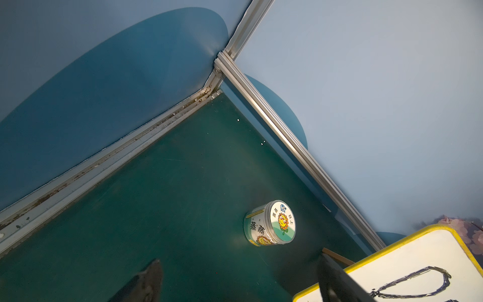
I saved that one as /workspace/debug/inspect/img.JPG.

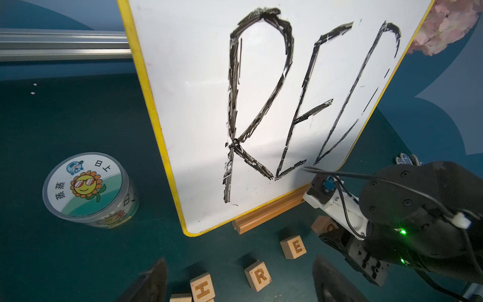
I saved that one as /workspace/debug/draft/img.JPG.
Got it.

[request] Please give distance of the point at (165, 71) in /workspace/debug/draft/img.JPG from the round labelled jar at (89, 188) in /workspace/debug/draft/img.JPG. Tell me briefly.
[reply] Roughly 7.1 inches.
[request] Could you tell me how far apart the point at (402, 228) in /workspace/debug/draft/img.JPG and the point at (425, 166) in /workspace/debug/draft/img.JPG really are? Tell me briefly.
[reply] Around 2.5 inches, point to point.
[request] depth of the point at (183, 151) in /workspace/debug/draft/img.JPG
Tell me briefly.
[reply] It's about 6.2 inches away.
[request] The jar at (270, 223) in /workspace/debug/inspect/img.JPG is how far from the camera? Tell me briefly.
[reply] The camera is 12.9 inches from the jar at (270, 223) in /workspace/debug/inspect/img.JPG.
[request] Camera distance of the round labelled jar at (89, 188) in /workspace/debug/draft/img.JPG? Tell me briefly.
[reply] Approximately 8.0 inches.
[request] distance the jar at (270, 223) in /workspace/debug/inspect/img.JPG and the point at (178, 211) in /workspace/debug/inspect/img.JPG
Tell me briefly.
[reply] Straight line: 7.0 inches.
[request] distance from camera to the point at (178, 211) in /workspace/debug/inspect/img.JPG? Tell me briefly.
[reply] It's about 12.5 inches away.
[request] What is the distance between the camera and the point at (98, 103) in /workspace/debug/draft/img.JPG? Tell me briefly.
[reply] 13.3 inches, roughly.
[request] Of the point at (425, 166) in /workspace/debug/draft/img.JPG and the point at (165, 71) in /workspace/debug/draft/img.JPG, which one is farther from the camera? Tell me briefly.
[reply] The point at (425, 166) in /workspace/debug/draft/img.JPG is further away.
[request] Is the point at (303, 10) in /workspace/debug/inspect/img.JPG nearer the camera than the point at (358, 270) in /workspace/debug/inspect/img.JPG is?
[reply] nope
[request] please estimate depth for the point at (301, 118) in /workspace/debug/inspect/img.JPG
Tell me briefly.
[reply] Maybe 19.8 inches.
